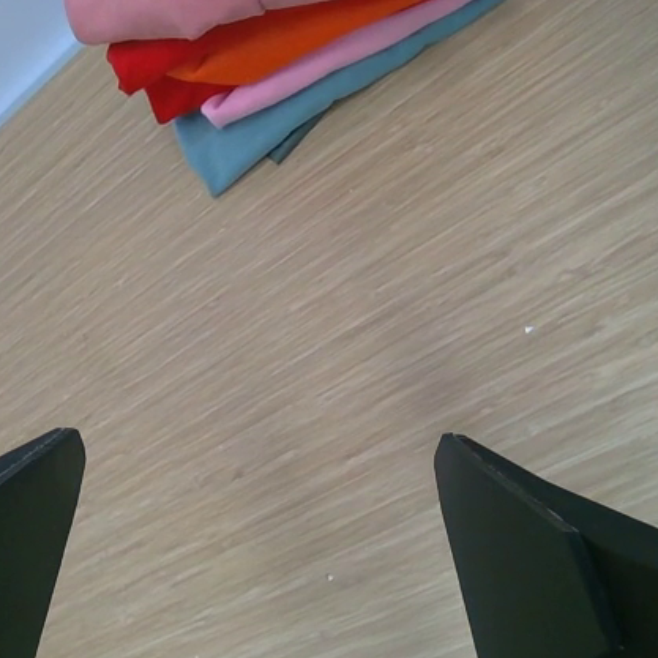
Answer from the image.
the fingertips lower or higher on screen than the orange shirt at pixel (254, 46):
lower
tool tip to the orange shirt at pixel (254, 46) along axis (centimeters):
31
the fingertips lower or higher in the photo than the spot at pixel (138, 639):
higher
